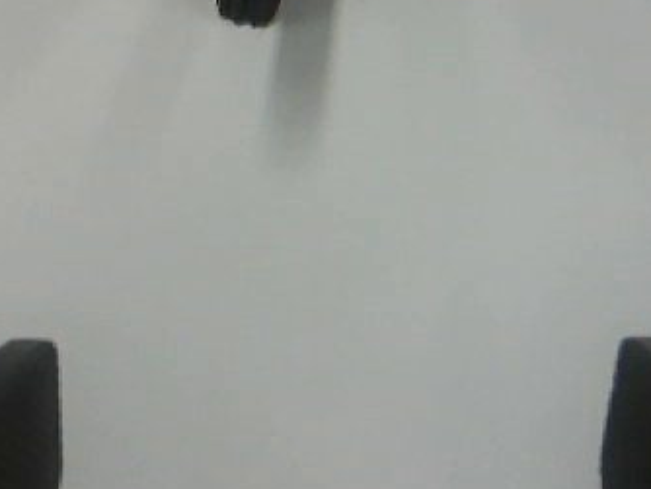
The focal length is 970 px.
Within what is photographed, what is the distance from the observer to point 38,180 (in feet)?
1.59

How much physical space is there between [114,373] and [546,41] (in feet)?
1.01

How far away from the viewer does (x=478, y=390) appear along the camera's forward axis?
413mm

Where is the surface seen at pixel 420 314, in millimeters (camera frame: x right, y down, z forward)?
(42, 31, 436)

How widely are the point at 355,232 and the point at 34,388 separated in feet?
1.18

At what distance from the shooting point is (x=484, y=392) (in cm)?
41.2

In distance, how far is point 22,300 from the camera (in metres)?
0.44

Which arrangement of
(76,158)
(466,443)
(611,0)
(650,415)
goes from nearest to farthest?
(650,415) < (466,443) < (76,158) < (611,0)

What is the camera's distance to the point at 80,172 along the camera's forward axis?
489 mm

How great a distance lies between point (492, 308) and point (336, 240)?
0.260 feet

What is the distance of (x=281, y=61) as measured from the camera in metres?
0.54

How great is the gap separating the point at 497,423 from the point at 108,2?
13.44 inches

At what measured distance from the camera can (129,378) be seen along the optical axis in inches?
16.37

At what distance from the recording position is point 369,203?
0.48 metres

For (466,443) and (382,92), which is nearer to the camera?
(466,443)

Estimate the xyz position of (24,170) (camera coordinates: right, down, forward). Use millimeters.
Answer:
(-151, -37, 489)

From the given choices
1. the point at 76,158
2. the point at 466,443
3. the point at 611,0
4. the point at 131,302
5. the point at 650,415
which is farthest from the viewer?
the point at 611,0

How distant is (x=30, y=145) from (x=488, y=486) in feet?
0.92

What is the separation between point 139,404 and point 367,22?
270mm

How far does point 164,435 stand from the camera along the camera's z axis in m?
0.40

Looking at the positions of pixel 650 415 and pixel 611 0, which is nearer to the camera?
pixel 650 415

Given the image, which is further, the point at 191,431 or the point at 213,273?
the point at 213,273

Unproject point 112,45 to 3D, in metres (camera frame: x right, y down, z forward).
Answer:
(-0.122, -0.113, 0.550)
